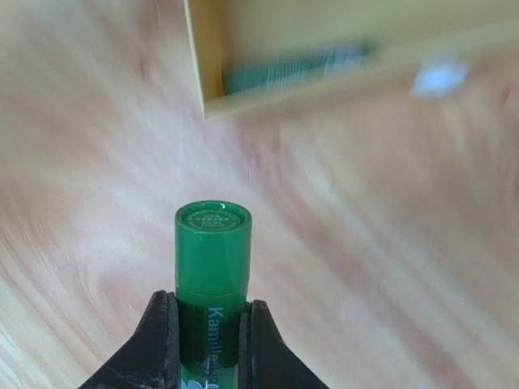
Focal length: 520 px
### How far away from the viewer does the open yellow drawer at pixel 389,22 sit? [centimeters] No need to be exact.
Approximately 24 centimeters.

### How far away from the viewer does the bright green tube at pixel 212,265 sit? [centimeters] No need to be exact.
Approximately 12 centimeters.

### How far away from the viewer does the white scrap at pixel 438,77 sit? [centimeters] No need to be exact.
Approximately 24 centimeters.

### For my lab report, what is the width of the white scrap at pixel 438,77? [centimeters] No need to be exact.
Approximately 2 centimeters.

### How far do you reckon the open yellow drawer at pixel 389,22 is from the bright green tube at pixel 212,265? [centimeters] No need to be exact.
Approximately 19 centimeters.

